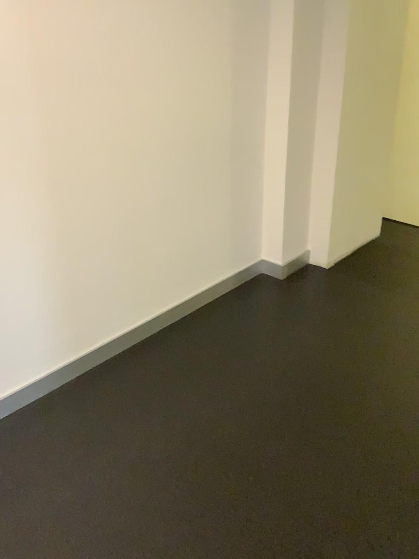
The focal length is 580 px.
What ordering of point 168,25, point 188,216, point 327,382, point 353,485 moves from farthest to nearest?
point 188,216 → point 327,382 → point 168,25 → point 353,485

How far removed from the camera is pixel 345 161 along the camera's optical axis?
2988 mm

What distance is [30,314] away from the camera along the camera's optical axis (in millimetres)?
2093

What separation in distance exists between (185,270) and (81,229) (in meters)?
0.65

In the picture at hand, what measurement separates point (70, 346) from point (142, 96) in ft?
3.31

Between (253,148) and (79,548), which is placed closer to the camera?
(79,548)

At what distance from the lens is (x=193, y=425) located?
209 cm

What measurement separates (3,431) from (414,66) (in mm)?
3273

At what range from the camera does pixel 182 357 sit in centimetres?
246

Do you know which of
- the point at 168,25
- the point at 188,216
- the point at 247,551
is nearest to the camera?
the point at 247,551

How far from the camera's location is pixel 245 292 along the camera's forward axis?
2956 millimetres

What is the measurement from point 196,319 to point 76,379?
660 mm

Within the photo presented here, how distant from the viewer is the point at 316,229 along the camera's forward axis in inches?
120

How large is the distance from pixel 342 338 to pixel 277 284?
1.83 ft

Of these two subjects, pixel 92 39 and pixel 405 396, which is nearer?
pixel 92 39

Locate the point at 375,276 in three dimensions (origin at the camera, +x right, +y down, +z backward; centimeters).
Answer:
(88, -2, -309)

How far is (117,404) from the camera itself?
2.19 meters

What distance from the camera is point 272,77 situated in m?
2.57

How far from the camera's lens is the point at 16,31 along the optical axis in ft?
5.69

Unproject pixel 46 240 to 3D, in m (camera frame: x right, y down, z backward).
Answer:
(-0.58, -0.14, -2.05)

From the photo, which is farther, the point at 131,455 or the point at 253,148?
the point at 253,148

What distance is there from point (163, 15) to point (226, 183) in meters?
0.83

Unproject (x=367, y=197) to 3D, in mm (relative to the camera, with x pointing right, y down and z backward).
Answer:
(895, -466, -3301)
